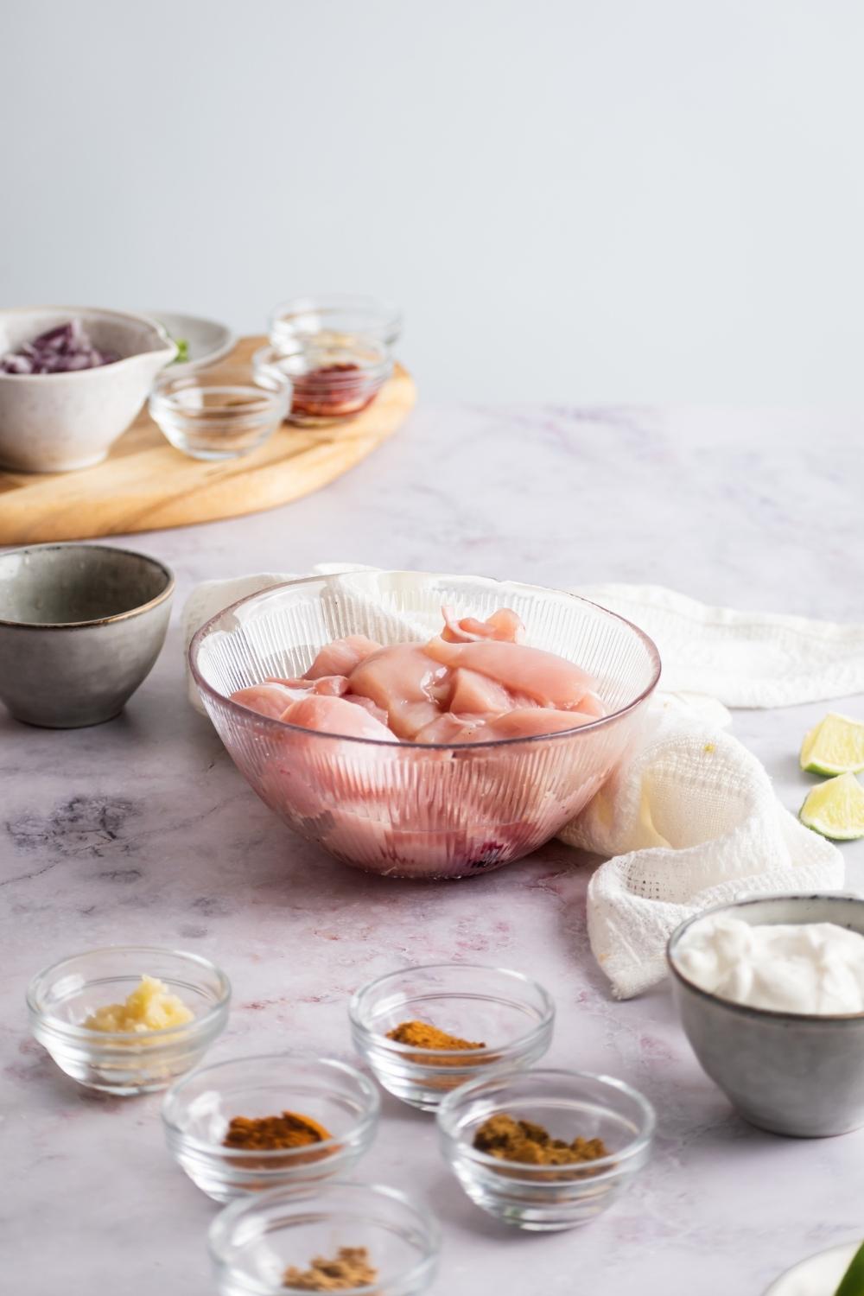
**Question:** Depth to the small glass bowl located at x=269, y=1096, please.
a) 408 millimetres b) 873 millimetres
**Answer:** b)

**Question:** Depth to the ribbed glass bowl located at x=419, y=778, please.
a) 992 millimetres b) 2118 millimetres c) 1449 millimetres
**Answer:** a)

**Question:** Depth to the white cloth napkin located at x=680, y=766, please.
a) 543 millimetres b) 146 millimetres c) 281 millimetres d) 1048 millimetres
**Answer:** d)

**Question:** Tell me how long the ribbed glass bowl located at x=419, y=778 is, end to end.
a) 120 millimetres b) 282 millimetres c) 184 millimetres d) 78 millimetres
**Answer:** c)

